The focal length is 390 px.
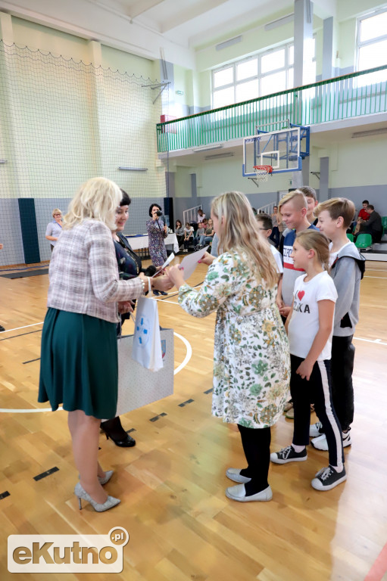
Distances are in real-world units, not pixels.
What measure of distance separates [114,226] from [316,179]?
12.7 m

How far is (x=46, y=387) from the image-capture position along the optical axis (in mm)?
1692

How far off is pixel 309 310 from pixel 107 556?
4.57 feet

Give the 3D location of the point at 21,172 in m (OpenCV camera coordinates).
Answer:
(-4.64, -3.18, 10.45)

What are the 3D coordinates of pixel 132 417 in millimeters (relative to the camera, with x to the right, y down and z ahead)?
(-428, 896, 2732)

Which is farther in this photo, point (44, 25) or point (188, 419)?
point (44, 25)

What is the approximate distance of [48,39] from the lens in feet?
35.8

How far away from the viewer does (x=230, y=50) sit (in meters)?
13.7

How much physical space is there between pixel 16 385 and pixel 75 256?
7.37 ft

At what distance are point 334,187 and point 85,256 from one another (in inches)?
498

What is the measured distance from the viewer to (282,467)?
2.13 m

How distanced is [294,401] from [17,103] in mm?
11138

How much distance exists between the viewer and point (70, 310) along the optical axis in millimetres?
1559

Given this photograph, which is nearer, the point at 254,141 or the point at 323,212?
the point at 323,212

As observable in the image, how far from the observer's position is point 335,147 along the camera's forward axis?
1228cm

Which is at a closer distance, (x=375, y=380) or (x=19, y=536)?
(x=19, y=536)

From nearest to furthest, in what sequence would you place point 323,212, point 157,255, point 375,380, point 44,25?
point 323,212, point 375,380, point 157,255, point 44,25

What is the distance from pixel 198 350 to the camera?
3.98m

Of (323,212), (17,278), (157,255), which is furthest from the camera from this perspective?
(17,278)

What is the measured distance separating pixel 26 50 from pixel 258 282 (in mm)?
12033

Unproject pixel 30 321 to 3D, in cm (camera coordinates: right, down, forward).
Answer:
(-223, 42, 529)

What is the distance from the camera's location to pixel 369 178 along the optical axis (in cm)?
1182

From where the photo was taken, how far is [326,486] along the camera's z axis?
193 cm
